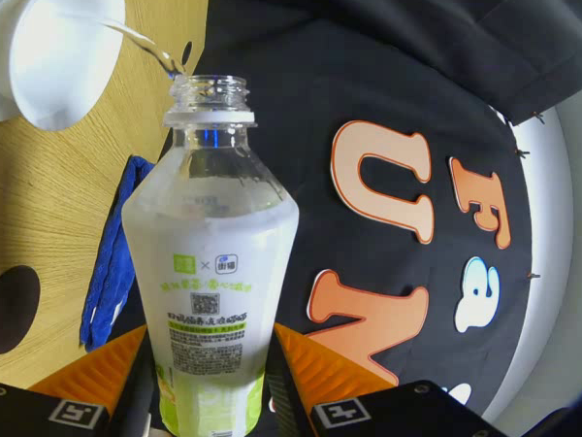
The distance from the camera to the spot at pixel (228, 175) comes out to 9.3 centimetres.
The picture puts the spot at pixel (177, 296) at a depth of 9.1 centimetres.
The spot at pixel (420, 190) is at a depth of 77.9 centimetres.
